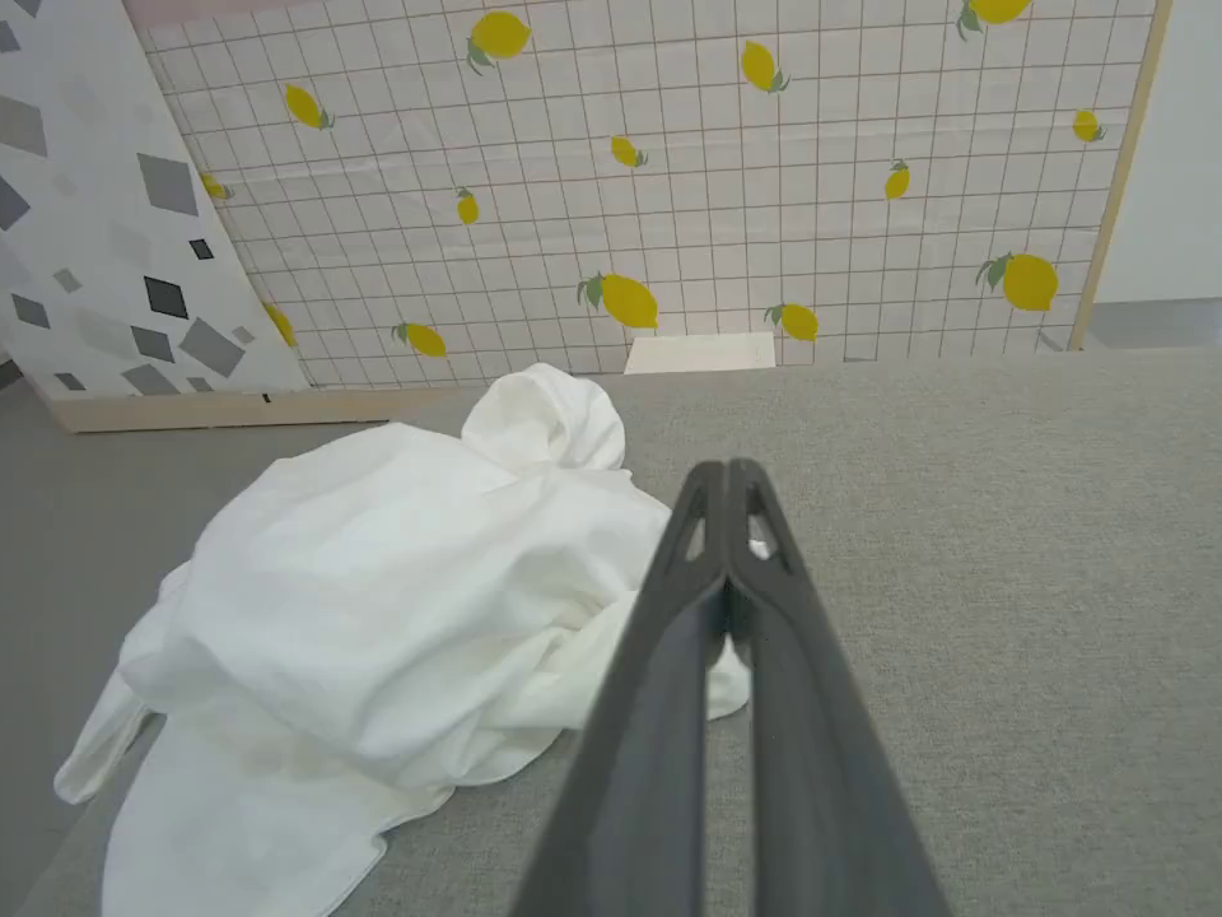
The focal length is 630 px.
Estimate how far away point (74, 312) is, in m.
1.008
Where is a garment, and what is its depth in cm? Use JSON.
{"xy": [399, 610], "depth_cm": 18.0}
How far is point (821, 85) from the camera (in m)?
0.774
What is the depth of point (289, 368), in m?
1.059
